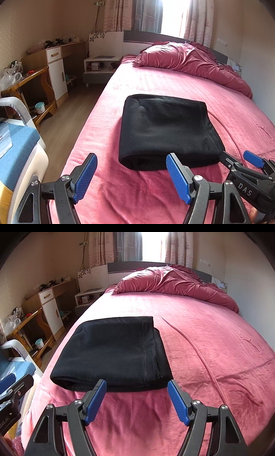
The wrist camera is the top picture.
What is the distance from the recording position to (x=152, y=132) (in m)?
0.267

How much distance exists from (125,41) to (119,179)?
1814 millimetres

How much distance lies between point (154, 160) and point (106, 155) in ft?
0.411

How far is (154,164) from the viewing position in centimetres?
24.8

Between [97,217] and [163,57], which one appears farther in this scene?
[163,57]

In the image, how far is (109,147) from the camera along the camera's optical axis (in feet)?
0.991

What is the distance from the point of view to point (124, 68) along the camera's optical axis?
3.198 feet

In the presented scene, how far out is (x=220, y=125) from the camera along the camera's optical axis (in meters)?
0.418

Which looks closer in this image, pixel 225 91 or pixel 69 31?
pixel 225 91

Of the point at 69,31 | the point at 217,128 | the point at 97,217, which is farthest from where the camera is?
the point at 69,31

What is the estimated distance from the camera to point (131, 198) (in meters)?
0.194

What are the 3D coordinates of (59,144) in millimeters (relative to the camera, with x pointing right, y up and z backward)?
(-653, -263, -786)

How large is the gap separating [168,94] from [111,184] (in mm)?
503

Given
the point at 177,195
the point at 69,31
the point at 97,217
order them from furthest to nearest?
1. the point at 69,31
2. the point at 177,195
3. the point at 97,217

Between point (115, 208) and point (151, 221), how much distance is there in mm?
79

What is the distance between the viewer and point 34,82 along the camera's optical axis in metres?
0.851

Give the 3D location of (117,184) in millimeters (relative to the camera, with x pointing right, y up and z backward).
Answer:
(-43, -159, -218)

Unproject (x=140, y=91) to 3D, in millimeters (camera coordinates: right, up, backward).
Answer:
(14, 104, -592)

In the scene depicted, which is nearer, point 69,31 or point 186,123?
point 186,123

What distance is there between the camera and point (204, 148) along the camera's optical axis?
0.763ft

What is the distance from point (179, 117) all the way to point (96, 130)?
257 millimetres

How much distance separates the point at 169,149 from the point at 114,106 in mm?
309

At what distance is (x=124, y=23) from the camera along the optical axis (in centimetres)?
140.5
